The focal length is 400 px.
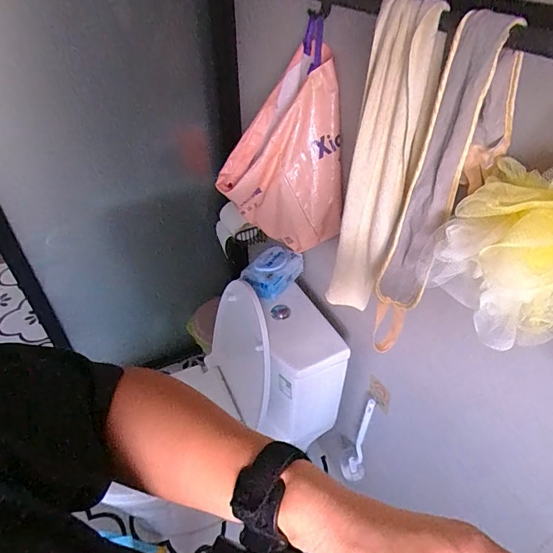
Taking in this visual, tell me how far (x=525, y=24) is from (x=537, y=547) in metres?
0.776

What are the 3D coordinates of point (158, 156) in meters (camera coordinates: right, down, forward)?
(-0.329, -0.336, 1.135)

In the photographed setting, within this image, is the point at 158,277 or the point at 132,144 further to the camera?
the point at 158,277

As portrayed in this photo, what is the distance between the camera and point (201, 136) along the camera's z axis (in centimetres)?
106.4

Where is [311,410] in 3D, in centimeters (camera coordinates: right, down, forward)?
(9.5, 36.5, 108.4)

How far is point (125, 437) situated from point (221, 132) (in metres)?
0.932

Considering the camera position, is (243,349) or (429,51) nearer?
(429,51)

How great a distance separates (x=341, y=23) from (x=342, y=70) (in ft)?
0.336

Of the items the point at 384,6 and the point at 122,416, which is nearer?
the point at 122,416

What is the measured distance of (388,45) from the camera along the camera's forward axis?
47.6cm

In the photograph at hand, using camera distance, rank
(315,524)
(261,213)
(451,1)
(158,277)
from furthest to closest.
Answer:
(158,277) → (261,213) → (451,1) → (315,524)

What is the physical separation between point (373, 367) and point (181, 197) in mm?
807

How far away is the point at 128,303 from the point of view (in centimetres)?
164.7

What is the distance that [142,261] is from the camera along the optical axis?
5.018 feet

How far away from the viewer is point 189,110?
92.9cm

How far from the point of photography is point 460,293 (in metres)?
0.477

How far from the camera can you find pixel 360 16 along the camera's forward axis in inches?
29.91

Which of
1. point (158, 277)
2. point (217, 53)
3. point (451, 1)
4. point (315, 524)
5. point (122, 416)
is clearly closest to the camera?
point (315, 524)

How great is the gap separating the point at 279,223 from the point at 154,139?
0.400 metres

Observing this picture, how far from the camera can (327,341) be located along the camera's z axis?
1.014m

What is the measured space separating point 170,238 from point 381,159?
3.459ft

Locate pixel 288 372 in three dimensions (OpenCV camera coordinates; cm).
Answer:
(3.0, 23.4, 97.8)

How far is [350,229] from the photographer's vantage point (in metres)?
0.629
